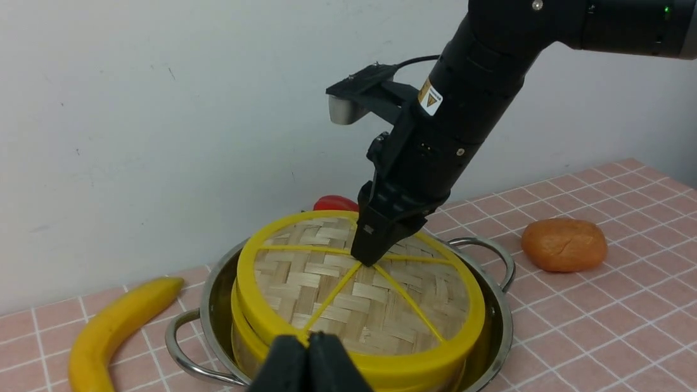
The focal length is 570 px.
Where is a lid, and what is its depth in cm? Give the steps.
Position in the image: (402, 311)
Edge pixels: (242, 250), (477, 337)
Size in the image = sqrt((477 - 242)**2 + (337 - 250)**2) = 251 px
Physical size ~ 21.2 cm
Depth = focal length * physical size / size in the image = 570 * 21.2 / 251 = 48.1 cm
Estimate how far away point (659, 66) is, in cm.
82.2
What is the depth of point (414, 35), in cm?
62.8
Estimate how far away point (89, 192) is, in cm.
56.7
